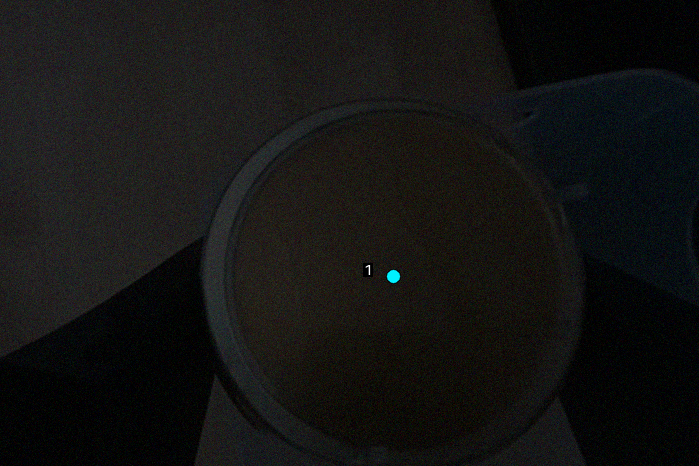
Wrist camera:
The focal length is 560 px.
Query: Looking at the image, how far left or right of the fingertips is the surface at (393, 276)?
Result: 0.1 inches to the right, roughly.
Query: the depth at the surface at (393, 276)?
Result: 3.4 inches from the camera.
